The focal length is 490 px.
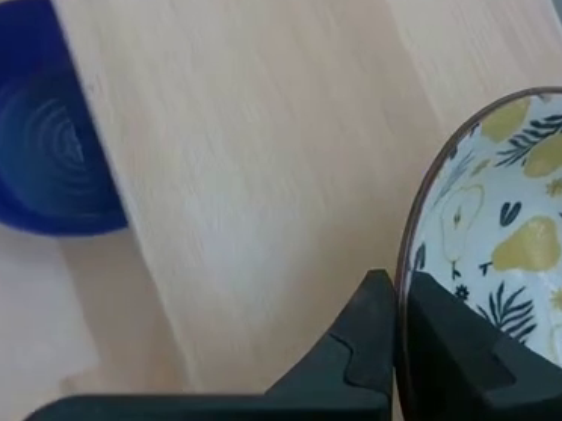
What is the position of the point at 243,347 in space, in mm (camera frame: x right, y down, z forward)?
(-9, 35, 127)

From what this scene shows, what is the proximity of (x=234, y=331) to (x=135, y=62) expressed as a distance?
2.95 inches

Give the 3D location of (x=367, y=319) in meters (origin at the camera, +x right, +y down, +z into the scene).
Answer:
(0.014, 0.018, 0.080)

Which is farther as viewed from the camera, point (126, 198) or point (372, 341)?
point (126, 198)

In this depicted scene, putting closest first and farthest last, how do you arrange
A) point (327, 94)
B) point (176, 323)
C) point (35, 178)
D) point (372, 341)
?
point (372, 341)
point (176, 323)
point (327, 94)
point (35, 178)

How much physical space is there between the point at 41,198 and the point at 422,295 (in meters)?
0.225

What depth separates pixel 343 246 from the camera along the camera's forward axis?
0.139m

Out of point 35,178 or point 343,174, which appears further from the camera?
point 35,178

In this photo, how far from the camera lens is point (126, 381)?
25.5 centimetres

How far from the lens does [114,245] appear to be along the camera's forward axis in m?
0.269

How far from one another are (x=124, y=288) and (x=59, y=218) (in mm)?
47

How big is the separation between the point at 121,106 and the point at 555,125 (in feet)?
0.376

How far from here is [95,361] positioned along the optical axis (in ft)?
0.833

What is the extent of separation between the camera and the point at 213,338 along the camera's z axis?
0.415 feet

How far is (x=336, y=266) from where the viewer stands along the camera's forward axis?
0.449ft

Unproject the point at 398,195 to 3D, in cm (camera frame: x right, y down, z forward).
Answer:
(3.6, -0.5, 14.7)

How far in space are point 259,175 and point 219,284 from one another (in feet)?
0.102

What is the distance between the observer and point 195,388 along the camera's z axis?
123 millimetres

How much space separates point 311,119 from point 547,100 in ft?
0.213

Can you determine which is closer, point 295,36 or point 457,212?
point 457,212

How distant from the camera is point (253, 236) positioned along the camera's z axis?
0.438ft

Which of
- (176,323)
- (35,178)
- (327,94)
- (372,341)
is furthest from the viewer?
(35,178)

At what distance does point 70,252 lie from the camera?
0.263 m
